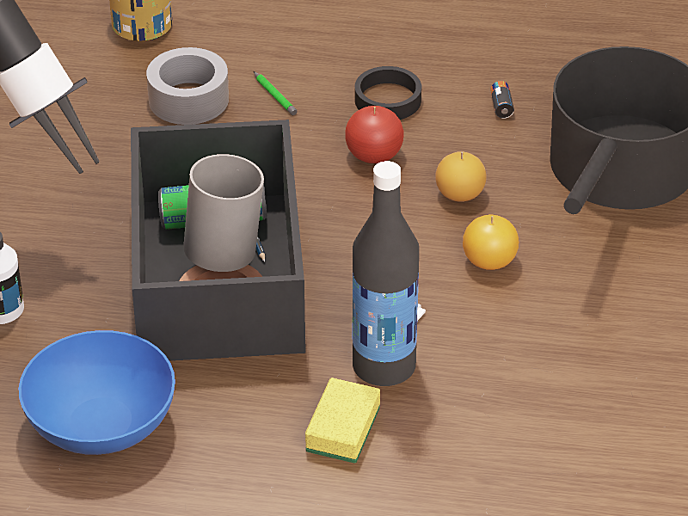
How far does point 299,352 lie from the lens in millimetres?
2570

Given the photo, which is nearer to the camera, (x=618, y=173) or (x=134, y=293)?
(x=134, y=293)

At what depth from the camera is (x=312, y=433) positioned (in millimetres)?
2430

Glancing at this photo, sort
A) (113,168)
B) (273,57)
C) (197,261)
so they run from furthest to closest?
(273,57)
(113,168)
(197,261)

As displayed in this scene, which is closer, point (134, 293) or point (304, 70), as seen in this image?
point (134, 293)

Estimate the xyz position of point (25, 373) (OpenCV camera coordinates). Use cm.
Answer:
(-36.6, 13.3, 246.0)

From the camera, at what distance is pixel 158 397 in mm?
2485

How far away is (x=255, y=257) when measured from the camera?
2.69 meters

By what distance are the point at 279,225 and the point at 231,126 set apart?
14.2 cm

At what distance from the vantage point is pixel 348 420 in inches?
96.27

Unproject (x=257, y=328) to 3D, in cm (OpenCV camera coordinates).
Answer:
(-10.2, 8.3, 253.7)

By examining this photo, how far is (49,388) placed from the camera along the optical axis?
8.190 ft

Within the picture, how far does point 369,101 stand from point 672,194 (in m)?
0.43

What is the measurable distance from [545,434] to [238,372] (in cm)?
37.2

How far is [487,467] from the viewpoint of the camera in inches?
95.85

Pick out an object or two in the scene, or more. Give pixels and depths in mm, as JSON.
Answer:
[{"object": "pen", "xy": [275, 94], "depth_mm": 2932}, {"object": "bottle", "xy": [385, 287], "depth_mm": 2423}]

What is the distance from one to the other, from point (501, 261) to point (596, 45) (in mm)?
514

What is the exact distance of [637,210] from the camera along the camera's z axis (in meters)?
2.77
